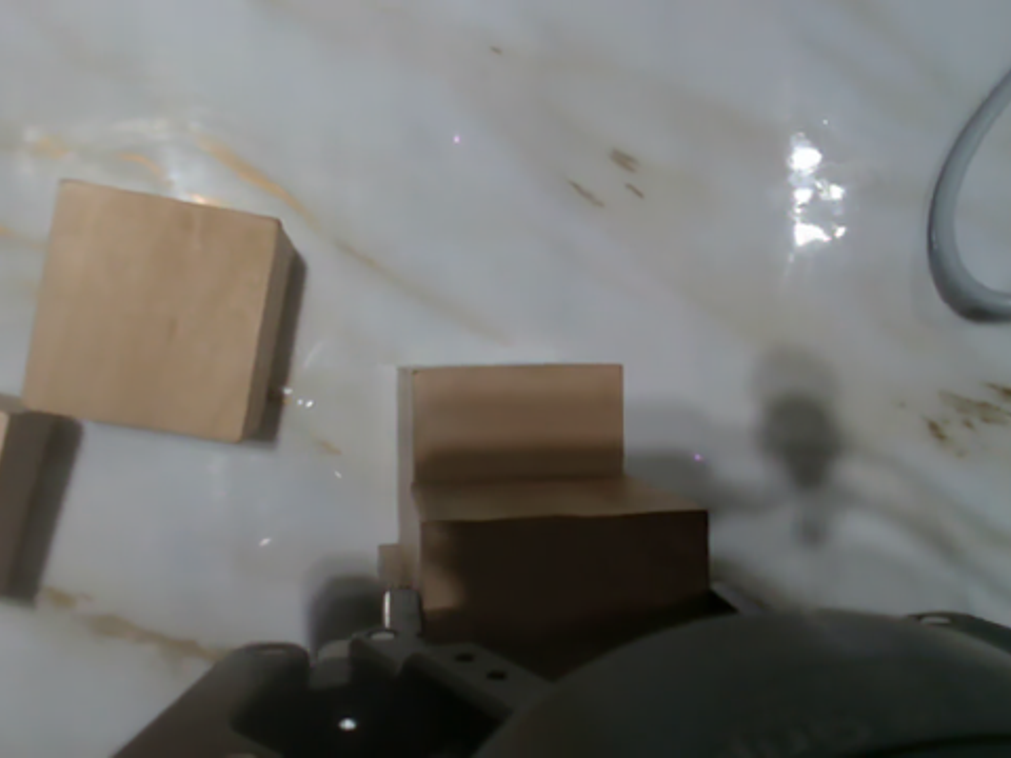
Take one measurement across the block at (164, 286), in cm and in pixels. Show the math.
True span ≈ 5.9 cm
Edges: (138, 426), (180, 202)
Apparent span = sqrt((180 - 138)^2 + (426 - 202)^2) = 228 px
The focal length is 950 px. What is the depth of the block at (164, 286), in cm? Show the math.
Depth = focal length * true span / apparent span = 950 * 5.9 / 228 = 24.6 cm
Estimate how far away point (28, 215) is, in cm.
29.9
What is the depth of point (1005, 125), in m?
0.329
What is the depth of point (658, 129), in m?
0.318
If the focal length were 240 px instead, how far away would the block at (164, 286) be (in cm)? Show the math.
Depth = focal length * true span / apparent span = 240 * 5.9 / 228 = 6.2 cm
